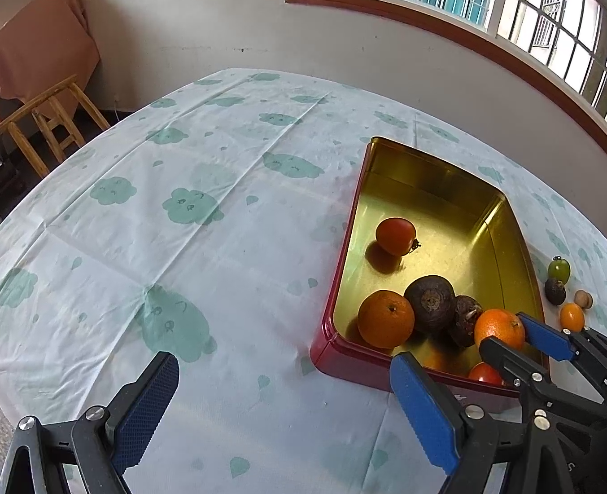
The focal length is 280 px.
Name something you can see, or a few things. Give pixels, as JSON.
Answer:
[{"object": "wooden chair", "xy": [48, 121]}]

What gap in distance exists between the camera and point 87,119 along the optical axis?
5.037 ft

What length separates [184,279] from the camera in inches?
7.23

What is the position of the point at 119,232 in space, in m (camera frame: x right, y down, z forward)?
(-0.159, -0.016, 0.203)

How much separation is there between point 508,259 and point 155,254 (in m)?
0.324

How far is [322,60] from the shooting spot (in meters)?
0.888

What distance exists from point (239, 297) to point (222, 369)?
0.051m

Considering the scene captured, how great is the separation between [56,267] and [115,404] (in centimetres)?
19.5

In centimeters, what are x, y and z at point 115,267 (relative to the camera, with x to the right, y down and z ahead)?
(-14.6, 1.3, 18.0)

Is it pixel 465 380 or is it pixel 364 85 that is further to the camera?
pixel 364 85

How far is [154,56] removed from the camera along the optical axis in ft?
3.580

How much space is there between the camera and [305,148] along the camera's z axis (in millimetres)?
320

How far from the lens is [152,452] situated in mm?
105

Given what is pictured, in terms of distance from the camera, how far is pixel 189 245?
0.204m

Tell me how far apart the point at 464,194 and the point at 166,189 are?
12.60 inches

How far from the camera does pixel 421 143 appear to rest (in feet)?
1.301

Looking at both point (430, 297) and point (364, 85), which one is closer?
point (430, 297)

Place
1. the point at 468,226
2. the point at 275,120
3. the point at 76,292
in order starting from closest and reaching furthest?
1. the point at 76,292
2. the point at 468,226
3. the point at 275,120
